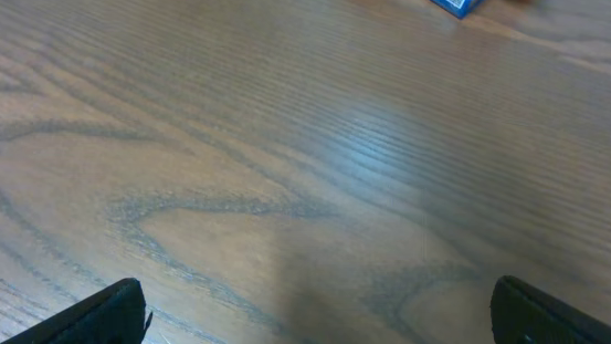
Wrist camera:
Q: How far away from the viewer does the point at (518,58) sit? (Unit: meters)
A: 0.252
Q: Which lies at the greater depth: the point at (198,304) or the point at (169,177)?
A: point at (169,177)
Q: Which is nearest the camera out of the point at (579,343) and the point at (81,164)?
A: point at (579,343)
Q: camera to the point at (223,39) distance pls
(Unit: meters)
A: 0.246
